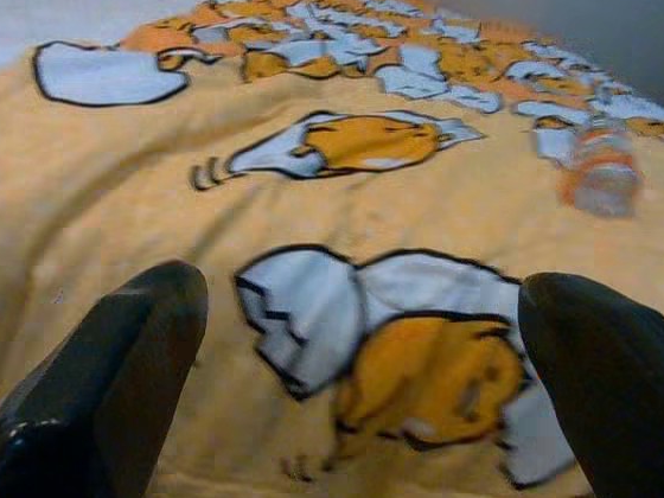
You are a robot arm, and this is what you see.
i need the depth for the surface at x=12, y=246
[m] approx. 0.326 m
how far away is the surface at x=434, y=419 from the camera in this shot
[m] approx. 0.354 m
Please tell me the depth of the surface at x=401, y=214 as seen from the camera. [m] approx. 0.384 m
